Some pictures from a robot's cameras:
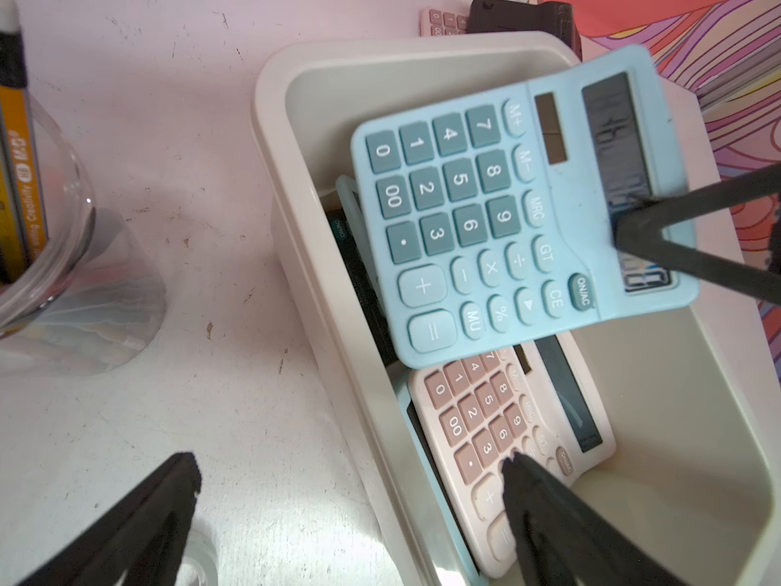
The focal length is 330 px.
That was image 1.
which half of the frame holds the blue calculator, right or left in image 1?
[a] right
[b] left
[a] right
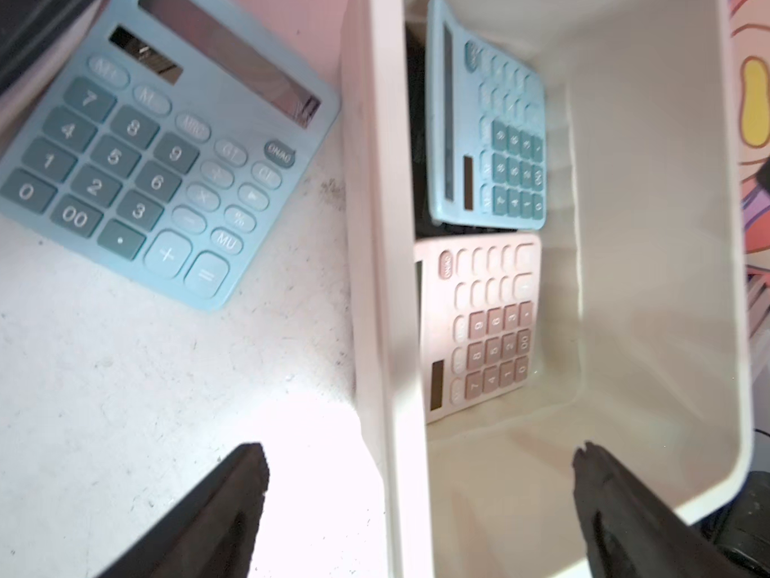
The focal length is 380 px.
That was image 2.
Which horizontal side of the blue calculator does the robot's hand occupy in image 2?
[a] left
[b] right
[b] right
